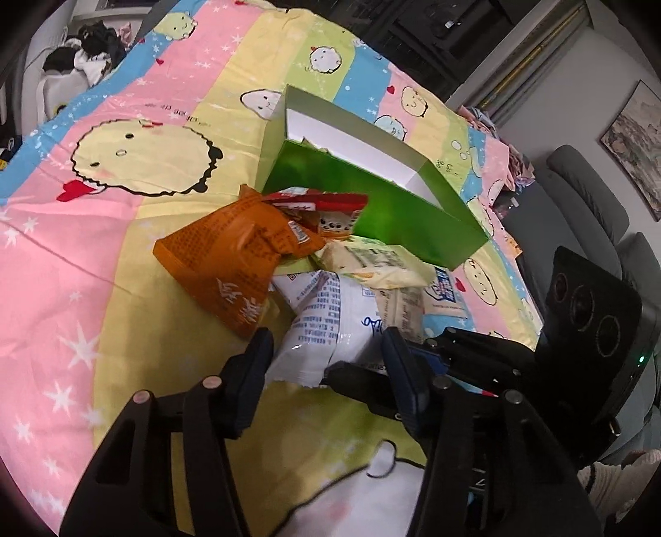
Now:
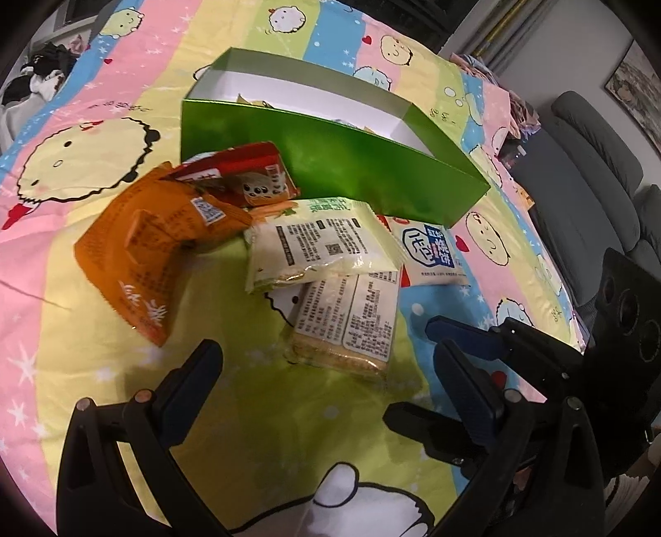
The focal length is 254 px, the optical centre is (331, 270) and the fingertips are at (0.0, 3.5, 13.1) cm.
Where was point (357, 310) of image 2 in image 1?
[398, 323]
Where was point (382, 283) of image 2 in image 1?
[411, 306]
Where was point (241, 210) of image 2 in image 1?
[318, 237]
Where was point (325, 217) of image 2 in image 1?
[374, 251]
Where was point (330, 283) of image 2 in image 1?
[379, 302]
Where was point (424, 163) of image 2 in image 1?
[437, 215]
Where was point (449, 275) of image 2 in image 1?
[452, 308]
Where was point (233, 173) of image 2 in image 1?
[324, 209]
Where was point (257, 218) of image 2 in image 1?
[326, 244]
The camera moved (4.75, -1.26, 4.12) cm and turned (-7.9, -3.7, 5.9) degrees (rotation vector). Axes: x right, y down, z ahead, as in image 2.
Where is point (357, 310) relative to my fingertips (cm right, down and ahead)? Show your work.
In image 1: (398, 323)
Lens distortion: small
Without the rotation = (398, 323) rotated by (7.9, 3.7, -5.9) degrees = (418, 280)
Disparity in x = 418 - 357 = 61 px
Pixels from centre = 418 - 331 = 87 px
Depth = (focal length * move right - pixels from centre * move ahead) / disparity = (254 * 4.75 - 87 * 4.12) / 61 = (1206.5 - 358.44) / 61 = 848.06 / 61 = 13.9 cm
Right of the camera = (x - centre x) * depth / focal length = (357 - 331) * 13.9 / 254 = 1.4 cm
Down from the camera = (y - centre y) * depth / focal length = (310 - 270) * 13.9 / 254 = 2.2 cm
From the fingertips = (right, down, depth) - fingertips = (1.4, 2.2, 13.9) - (0.0, 3.5, 13.1) = (1.4, -1.3, 0.8) cm
Would closing now pinch that exact spot? maybe
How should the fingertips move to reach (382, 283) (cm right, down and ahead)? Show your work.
In image 1: (411, 306)
Lens distortion: too large to triangulate
Depth by eye: about 15.1 cm
Right of the camera = (x - centre x) * depth / focal length = (382 - 331) * 15.1 / 254 = 3.0 cm
Down from the camera = (y - centre y) * depth / focal length = (283 - 270) * 15.1 / 254 = 0.8 cm
From the fingertips = (right, down, depth) - fingertips = (3.0, 0.8, 15.1) - (0.0, 3.5, 13.1) = (3.0, -2.7, 2.0) cm
Would closing now pinch that exact spot? no
